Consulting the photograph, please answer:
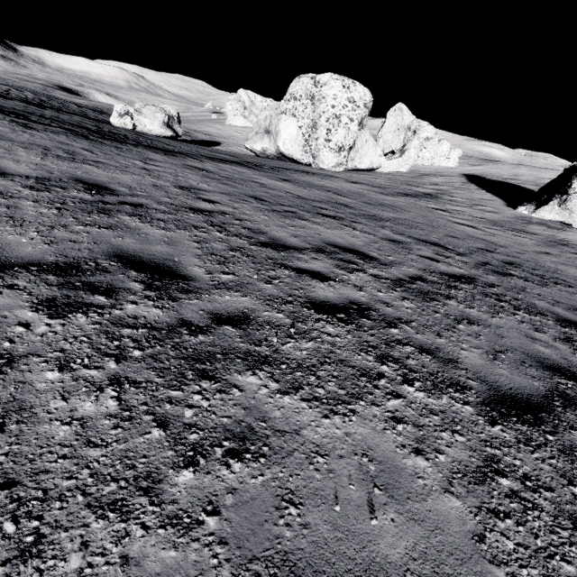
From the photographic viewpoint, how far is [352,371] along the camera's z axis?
280 cm

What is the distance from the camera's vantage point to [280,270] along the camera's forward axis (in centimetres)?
456

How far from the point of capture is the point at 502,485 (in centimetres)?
208

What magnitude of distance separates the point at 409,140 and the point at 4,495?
156ft

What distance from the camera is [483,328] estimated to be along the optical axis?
439cm

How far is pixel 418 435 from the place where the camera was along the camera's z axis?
90.3 inches

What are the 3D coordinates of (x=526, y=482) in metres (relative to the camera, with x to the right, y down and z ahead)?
(1.76, 1.44, 2.14)

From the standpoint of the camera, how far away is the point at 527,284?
738cm

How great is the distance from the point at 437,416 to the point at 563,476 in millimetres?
965

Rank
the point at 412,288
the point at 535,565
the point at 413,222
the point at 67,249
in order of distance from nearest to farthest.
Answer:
the point at 535,565 < the point at 67,249 < the point at 412,288 < the point at 413,222

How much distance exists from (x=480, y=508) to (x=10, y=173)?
860cm

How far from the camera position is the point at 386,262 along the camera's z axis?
20.2ft

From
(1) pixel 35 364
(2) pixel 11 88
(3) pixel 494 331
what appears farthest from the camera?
(2) pixel 11 88

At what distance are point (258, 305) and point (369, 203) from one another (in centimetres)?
1153

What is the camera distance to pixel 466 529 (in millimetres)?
1749

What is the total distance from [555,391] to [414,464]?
2518mm

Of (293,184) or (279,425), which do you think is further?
(293,184)

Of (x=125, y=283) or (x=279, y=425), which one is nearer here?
(x=279, y=425)

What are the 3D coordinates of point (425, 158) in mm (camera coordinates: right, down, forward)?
(18079, -17244, 38188)

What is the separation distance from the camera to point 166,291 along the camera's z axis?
3.28 meters

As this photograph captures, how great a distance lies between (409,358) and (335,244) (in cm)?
369

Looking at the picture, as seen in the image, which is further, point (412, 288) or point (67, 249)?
point (412, 288)

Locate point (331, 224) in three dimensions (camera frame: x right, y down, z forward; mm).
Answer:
(1194, -1773, 8047)
